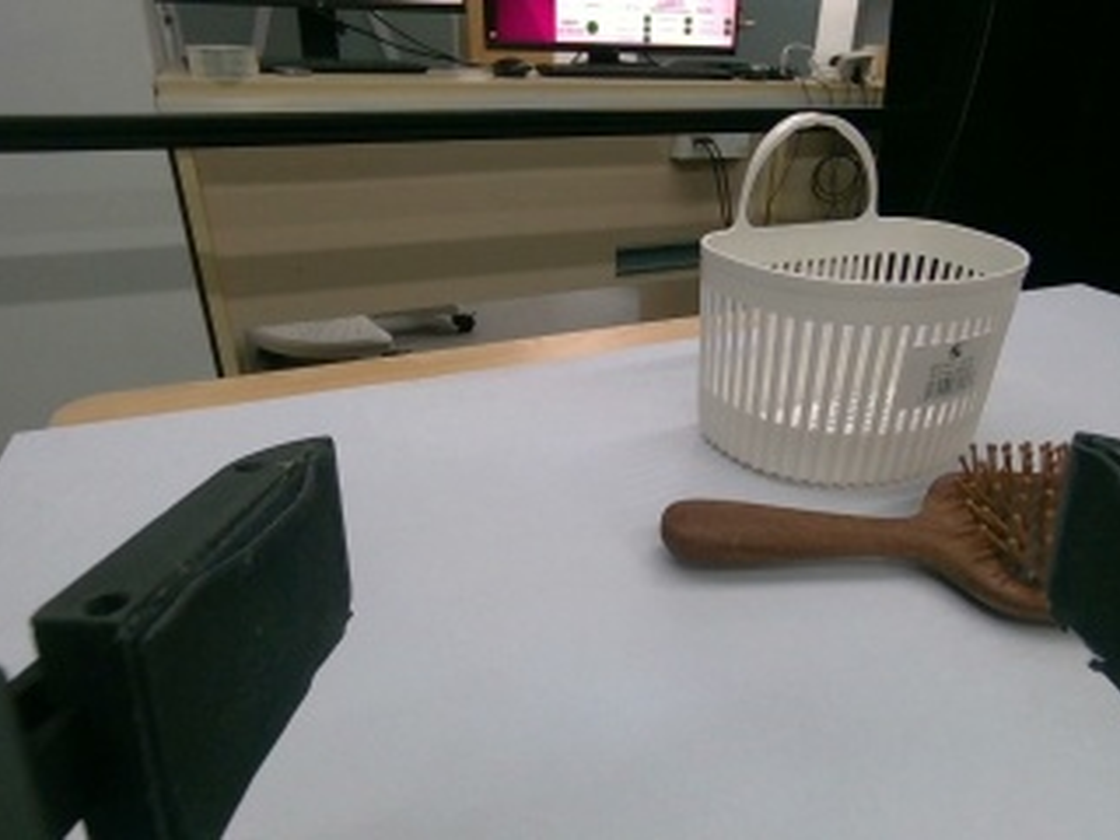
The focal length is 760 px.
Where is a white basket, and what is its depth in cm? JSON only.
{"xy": [855, 306], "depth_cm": 30.8}
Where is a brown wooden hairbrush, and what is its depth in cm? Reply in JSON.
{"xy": [981, 530], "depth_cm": 28.9}
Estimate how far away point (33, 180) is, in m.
1.127
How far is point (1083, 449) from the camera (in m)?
0.082
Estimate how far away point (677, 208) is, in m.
1.640
